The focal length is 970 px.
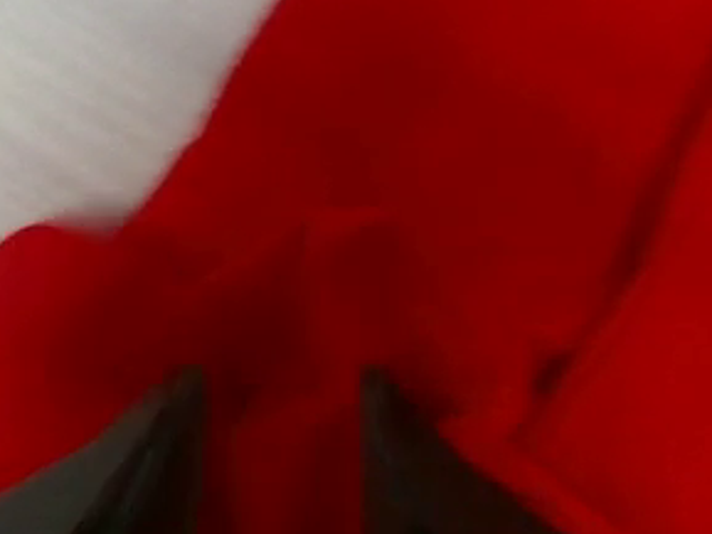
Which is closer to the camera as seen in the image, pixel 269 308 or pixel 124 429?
pixel 124 429

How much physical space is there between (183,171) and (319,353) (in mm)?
42

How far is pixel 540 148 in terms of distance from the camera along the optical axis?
0.175m

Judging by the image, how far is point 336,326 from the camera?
0.172 m

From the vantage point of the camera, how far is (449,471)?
0.101 m

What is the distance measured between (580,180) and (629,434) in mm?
49

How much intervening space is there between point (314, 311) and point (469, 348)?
3.0 centimetres

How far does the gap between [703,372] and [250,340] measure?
85 mm

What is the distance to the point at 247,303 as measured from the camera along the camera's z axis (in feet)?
0.566

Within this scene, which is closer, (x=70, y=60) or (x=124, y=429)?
(x=124, y=429)

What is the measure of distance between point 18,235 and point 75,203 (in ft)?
0.064

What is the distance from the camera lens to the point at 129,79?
0.608ft

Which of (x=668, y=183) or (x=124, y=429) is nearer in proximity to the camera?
(x=124, y=429)

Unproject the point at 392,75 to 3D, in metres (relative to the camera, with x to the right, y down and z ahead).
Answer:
(0.006, -0.034, 0.174)

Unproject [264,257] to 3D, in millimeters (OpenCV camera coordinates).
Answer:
(-16, -2, 171)

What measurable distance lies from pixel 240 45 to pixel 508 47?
0.050 meters

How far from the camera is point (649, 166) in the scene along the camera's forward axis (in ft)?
0.577

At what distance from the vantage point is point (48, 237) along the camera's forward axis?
0.572 feet

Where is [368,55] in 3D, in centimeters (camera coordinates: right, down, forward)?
(0.2, -3.8, 17.4)

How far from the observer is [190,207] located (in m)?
0.176

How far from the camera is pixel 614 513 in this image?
0.187 meters
